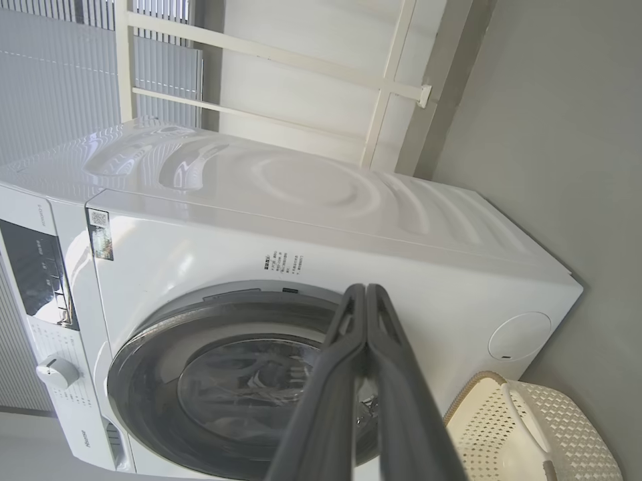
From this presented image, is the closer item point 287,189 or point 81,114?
point 287,189

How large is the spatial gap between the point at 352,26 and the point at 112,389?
3.592 feet

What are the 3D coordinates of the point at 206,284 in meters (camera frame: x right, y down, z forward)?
(-0.141, 0.056, 0.426)

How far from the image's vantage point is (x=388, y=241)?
1.428 ft

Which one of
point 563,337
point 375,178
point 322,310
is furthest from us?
point 375,178

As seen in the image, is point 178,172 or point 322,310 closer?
point 322,310

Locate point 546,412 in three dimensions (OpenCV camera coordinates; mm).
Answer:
(292, 224, 389)

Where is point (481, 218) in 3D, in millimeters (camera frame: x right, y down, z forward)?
(301, -42, 586)

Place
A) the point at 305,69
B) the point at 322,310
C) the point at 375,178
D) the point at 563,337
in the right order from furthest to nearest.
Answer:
the point at 305,69 > the point at 375,178 > the point at 563,337 > the point at 322,310

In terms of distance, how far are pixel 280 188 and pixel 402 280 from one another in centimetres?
23.2

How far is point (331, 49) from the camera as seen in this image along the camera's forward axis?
103.8 cm

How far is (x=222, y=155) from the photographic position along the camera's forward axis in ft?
1.925

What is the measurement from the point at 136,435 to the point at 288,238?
0.375 meters

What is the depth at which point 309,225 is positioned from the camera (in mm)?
433

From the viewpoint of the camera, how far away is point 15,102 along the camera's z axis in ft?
3.896

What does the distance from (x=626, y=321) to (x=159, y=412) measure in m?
0.670

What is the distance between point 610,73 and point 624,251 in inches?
11.57

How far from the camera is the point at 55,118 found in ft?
3.985

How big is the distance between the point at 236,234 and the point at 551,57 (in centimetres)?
71.4

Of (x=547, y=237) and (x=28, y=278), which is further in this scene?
(x=547, y=237)

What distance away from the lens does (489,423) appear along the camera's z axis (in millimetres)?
545

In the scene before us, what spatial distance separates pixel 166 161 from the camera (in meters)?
0.519

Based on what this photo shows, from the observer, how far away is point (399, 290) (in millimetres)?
429
